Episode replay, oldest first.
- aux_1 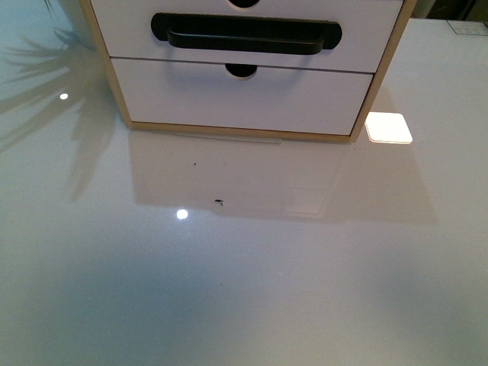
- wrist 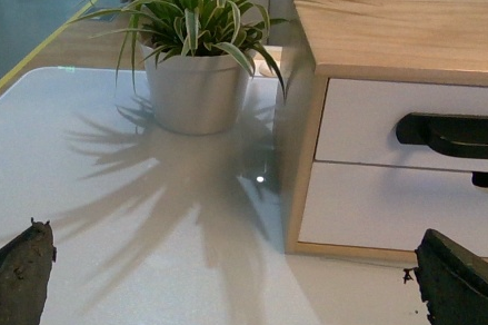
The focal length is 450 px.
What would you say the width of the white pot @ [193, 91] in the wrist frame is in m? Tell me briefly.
Close to 0.139 m.
